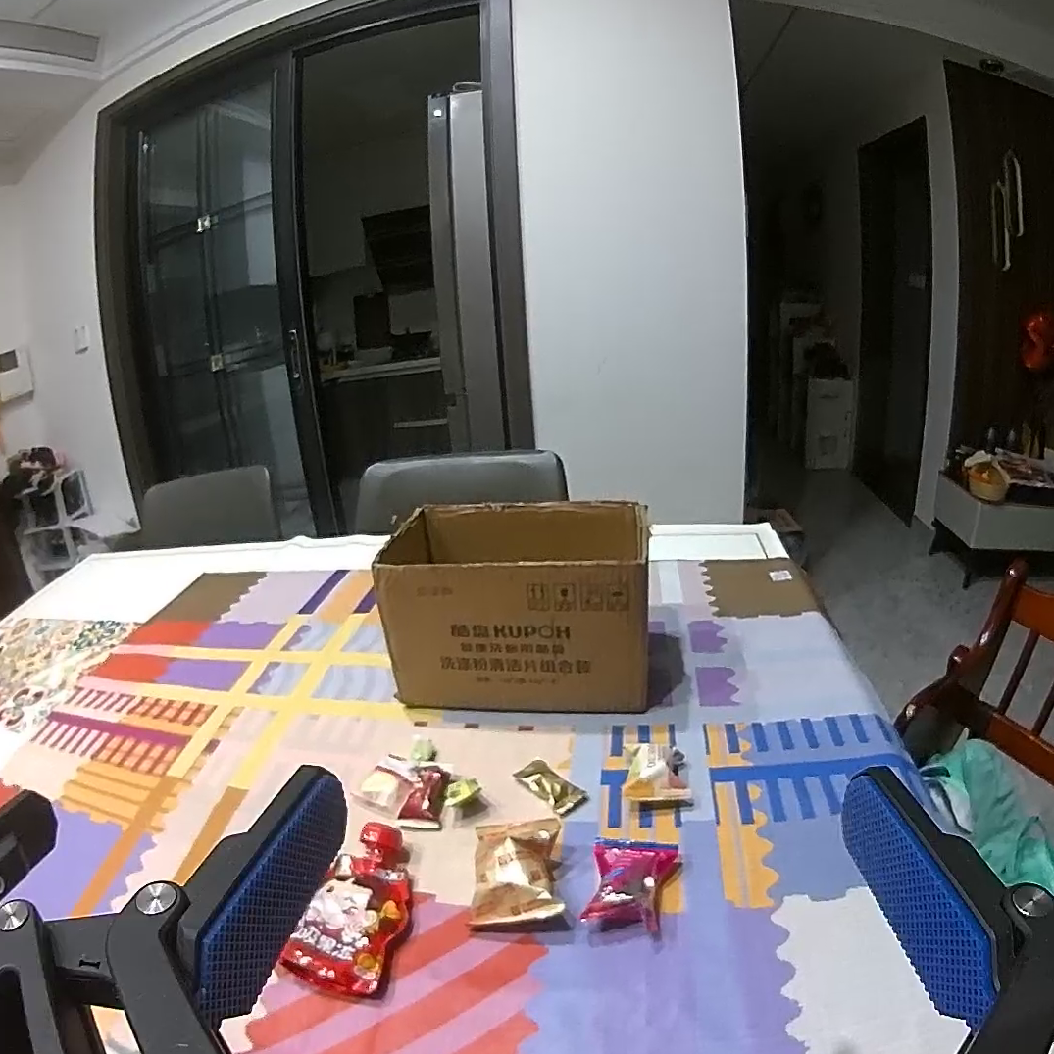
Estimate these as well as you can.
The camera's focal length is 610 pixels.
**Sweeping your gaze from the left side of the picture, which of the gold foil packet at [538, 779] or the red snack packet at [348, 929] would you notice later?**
the gold foil packet

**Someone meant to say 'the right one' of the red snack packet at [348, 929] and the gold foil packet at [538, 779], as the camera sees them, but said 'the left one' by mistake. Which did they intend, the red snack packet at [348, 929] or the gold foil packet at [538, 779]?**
the gold foil packet

